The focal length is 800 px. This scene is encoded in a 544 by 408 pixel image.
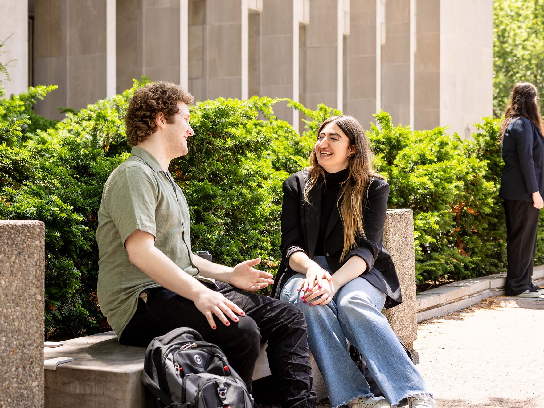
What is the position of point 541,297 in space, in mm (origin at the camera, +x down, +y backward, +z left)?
(1030, -8699, -2963)

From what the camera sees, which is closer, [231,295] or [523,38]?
[231,295]

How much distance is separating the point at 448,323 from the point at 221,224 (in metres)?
2.75

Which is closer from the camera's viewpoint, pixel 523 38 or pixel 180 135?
pixel 180 135

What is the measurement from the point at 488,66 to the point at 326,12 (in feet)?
26.3

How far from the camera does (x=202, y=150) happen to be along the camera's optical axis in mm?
6096

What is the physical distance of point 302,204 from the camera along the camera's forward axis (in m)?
4.99

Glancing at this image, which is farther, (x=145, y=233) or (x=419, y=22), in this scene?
(x=419, y=22)

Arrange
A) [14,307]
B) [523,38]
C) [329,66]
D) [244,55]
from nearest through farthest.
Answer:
[14,307], [244,55], [329,66], [523,38]

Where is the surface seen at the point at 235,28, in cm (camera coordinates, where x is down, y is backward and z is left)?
(-387, -1767, 80)

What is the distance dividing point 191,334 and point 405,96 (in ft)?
66.7

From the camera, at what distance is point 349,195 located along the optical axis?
4854 millimetres

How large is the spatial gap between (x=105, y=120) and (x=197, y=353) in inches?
121

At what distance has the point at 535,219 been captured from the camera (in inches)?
346

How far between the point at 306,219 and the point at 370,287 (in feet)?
1.96

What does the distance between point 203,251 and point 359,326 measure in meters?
1.05

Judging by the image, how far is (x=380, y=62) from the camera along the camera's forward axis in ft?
74.7

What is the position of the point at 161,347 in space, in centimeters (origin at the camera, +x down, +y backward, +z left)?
(61, -343, 47)

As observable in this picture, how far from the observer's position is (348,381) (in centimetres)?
432

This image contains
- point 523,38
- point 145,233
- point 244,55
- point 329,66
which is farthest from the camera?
point 523,38

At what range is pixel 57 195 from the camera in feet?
16.4

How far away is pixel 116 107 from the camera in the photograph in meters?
6.37

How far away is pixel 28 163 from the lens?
542 cm
